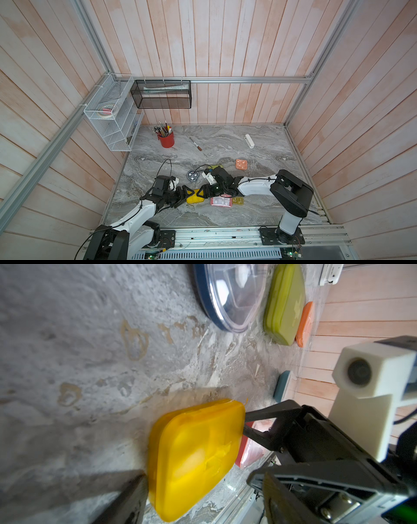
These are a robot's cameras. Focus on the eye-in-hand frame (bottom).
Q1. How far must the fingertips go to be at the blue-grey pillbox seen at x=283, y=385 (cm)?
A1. about 26.3 cm

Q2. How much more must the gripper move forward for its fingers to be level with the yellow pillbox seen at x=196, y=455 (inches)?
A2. about 0.4 in

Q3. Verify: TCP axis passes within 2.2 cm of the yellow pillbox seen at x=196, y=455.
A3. yes

